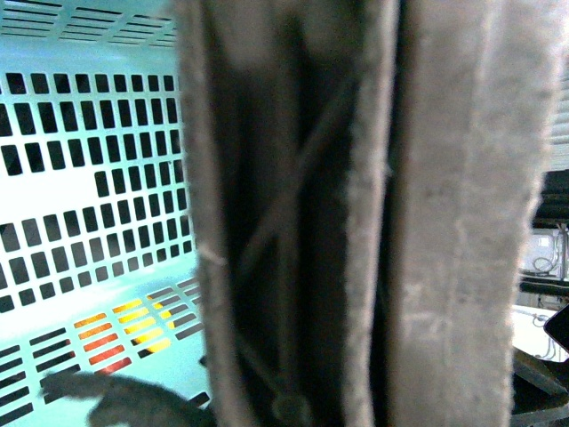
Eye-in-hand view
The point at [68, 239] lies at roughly 27.3 centimetres from the camera.
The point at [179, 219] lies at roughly 33.3 centimetres from the camera.
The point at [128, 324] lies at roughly 29.2 centimetres from the camera.
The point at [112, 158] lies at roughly 27.7 centimetres from the camera.
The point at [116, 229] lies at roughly 29.5 centimetres from the camera.
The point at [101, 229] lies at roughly 28.7 centimetres from the camera.
